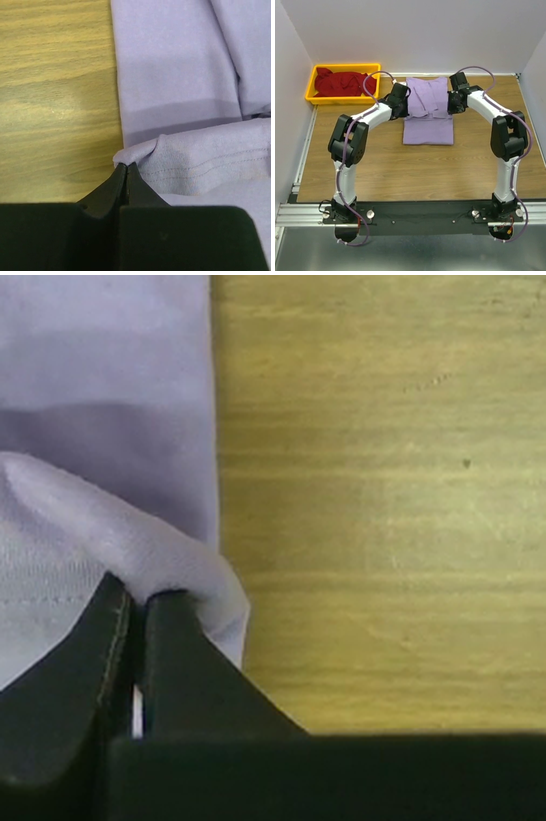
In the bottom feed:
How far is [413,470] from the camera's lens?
19.0 centimetres

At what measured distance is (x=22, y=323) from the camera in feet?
0.553

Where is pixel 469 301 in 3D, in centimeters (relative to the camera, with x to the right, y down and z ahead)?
(4.0, -5.0, 17.4)

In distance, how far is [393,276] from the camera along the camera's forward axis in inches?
6.77

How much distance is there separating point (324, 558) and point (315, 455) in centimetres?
2.5

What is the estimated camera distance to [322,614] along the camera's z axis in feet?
0.677

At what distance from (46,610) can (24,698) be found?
7.2 centimetres

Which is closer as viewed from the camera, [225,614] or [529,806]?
[529,806]

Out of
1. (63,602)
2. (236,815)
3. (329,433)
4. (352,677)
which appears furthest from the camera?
(352,677)

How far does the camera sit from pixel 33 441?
0.179m

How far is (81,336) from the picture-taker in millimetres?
170

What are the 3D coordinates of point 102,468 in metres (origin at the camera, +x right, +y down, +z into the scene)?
(-0.037, -0.017, 0.180)

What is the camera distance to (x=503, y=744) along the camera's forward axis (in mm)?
36

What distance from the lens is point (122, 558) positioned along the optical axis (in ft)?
0.461

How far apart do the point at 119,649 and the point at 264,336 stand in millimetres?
93

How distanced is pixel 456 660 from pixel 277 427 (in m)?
0.072

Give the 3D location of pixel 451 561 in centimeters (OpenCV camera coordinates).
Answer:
(4.0, 0.3, 19.9)

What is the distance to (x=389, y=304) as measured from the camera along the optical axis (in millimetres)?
174

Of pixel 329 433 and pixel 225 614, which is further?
pixel 329 433

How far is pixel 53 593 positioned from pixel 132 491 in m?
0.035

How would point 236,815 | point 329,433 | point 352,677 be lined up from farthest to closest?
1. point 352,677
2. point 329,433
3. point 236,815

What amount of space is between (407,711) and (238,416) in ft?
0.282
